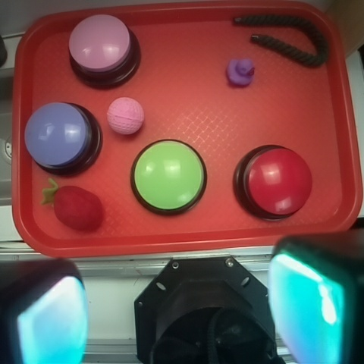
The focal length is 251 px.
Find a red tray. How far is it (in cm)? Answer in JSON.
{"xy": [202, 114], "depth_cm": 30.5}
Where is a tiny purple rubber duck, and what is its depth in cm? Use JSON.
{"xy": [240, 72], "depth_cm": 29.0}
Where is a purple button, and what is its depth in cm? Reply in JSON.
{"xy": [61, 135], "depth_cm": 27.9}
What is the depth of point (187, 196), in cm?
27.5
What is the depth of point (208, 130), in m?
0.304
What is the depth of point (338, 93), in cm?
30.1
